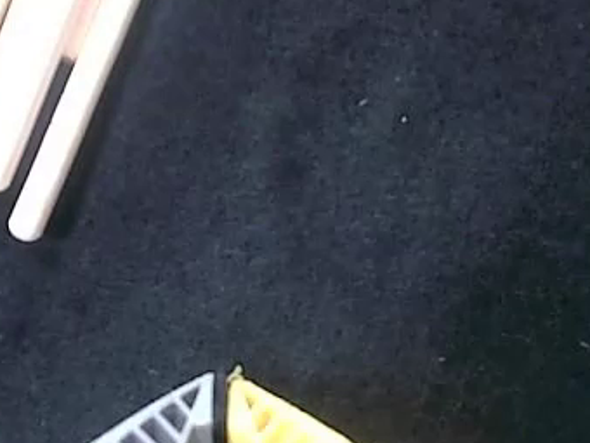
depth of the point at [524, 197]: 5.8 inches
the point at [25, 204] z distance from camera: 6.2 inches
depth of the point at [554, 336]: 5.7 inches
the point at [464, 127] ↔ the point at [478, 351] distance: 1.6 inches
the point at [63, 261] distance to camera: 6.2 inches
